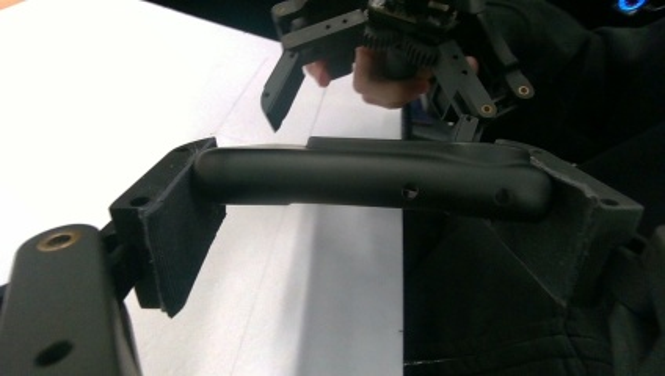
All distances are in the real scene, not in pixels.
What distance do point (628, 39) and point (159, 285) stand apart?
407 mm

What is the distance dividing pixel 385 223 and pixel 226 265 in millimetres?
146

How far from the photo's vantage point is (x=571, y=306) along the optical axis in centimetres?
7.7

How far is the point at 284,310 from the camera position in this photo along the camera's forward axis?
238 mm

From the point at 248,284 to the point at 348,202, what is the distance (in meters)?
0.184

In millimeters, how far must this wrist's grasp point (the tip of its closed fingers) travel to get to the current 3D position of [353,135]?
301

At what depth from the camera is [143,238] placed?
0.239 ft

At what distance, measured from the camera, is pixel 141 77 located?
381mm

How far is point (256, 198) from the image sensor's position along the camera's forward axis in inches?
3.48

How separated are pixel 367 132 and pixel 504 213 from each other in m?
0.339

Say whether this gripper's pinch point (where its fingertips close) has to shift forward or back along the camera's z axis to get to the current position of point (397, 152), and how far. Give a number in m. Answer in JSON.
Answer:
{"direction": "back", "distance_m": 0.022}

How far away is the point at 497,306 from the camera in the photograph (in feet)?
0.789

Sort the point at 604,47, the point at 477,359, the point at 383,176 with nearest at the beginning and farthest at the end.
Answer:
the point at 383,176
the point at 477,359
the point at 604,47

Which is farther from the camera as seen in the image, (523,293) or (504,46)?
(523,293)

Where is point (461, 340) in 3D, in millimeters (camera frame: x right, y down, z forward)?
(93, 110, 245)

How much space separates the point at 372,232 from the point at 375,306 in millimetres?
70

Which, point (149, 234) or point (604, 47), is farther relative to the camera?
point (604, 47)

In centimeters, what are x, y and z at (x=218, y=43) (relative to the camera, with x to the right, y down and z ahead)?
(-16.0, -20.5, 47.7)

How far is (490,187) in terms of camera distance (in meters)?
0.081

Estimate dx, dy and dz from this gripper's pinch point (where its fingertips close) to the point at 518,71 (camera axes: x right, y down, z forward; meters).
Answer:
(0.091, -0.056, 0.067)

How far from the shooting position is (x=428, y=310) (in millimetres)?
269

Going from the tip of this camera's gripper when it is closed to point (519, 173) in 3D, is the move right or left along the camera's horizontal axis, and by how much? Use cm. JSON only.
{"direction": "right", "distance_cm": 4.0}

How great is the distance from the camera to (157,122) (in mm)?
337

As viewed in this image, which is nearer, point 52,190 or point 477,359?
point 477,359

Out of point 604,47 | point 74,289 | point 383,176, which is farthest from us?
point 604,47

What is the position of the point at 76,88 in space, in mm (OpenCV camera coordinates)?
(-261, -101, 343)

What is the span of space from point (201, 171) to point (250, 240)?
0.624ft
